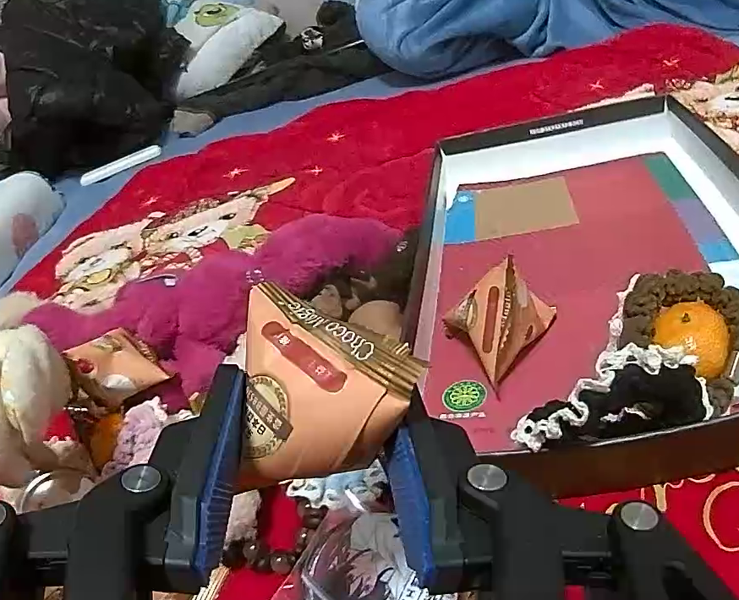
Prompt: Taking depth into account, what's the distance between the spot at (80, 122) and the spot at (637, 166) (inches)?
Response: 36.4 inches

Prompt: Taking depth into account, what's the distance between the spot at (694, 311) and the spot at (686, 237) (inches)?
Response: 4.2 inches

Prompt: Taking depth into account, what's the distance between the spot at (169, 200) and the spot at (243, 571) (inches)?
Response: 20.2 inches

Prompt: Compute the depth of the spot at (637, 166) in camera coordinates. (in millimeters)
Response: 347 millimeters

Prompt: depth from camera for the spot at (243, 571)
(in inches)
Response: 7.6 inches

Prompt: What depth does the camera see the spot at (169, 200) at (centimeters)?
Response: 60.4 centimeters

